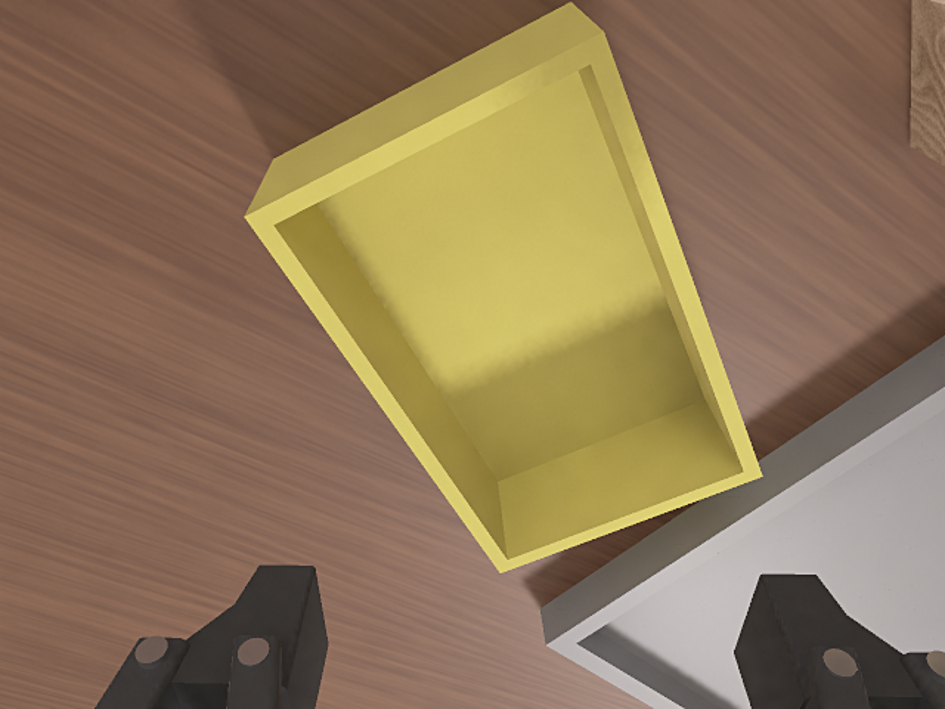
Tell me the distance from the viewpoint to the tray seen at (514, 293).
(1) 182 mm
(2) 330 mm
1
sideways move needed to align with the tray seen at (514, 293), in millimetres? Roughly is fine.
Left: 2 mm.
In 3D, how far are the fingertips from point (694, 619)?
(1) 554 mm
(2) 153 mm
(3) 291 mm
2
